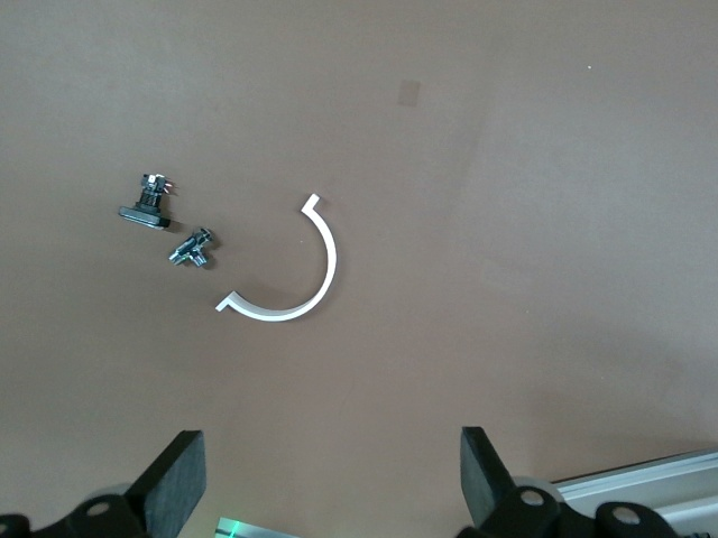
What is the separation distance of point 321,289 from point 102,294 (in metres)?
0.30

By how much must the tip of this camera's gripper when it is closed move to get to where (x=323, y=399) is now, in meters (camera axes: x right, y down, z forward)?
(-0.043, 0.112, 0.438)

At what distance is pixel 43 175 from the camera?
0.55m

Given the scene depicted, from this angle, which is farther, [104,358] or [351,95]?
[104,358]

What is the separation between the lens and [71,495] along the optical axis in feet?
2.10

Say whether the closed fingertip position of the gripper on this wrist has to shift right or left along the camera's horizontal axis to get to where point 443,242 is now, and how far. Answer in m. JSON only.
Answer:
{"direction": "right", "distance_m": 0.114}

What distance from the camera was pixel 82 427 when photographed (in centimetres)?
61.9

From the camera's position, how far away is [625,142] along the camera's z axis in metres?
0.53

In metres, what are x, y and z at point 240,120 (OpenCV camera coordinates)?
(-0.150, -0.188, 0.532)

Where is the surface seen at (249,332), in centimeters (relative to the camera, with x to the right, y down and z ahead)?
(-15.2, 7.9, 58.5)

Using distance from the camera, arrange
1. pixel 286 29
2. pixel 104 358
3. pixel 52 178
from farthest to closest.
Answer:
pixel 104 358 → pixel 52 178 → pixel 286 29

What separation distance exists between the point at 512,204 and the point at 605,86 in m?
0.17

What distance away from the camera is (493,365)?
0.59 meters

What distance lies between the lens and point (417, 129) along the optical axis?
0.53m

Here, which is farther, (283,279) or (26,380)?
(26,380)

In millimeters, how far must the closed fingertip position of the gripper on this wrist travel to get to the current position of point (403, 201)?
416

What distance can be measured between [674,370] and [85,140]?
82.5 centimetres

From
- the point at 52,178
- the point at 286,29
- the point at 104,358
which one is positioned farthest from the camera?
the point at 104,358

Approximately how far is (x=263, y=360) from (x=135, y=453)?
0.799ft

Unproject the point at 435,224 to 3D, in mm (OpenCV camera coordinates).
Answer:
(93, -62, 551)

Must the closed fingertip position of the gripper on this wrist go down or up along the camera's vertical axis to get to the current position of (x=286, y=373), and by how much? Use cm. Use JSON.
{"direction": "down", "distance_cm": 7.5}

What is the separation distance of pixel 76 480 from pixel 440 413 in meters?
0.54

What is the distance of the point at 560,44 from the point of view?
50.5 cm

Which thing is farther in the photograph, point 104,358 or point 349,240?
point 104,358

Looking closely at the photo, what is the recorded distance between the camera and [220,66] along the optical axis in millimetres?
520

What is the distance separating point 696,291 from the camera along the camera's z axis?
1.835 feet

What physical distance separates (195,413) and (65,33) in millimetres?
508
